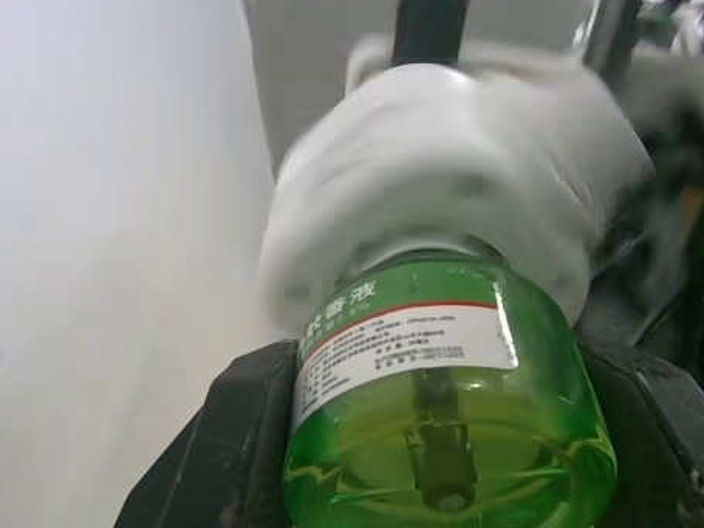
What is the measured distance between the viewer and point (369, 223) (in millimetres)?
94

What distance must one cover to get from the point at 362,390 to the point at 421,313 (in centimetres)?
1.2

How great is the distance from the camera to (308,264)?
9.8 centimetres

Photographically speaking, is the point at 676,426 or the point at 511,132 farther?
the point at 511,132

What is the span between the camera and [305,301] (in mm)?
103

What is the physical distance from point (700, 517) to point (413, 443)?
3.0 cm

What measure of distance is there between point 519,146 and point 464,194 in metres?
0.01

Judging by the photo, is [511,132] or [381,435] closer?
[381,435]

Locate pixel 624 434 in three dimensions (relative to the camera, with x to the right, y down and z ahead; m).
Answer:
(0.033, 0.021, 0.072)

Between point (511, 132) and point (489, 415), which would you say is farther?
point (511, 132)

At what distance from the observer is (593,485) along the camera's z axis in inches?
2.69

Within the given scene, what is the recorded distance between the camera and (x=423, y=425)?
0.220 ft

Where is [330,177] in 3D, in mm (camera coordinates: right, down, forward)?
(-4, -14, 98)

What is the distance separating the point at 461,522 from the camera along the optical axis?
7.3cm

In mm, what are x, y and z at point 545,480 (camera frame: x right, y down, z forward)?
(22, 25, 69)

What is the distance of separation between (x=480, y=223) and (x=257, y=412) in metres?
0.04

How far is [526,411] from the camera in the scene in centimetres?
6.5

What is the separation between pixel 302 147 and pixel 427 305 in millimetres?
50

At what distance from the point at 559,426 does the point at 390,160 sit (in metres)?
0.05

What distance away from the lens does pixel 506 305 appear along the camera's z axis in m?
0.08

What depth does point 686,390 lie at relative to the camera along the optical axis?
0.07 metres
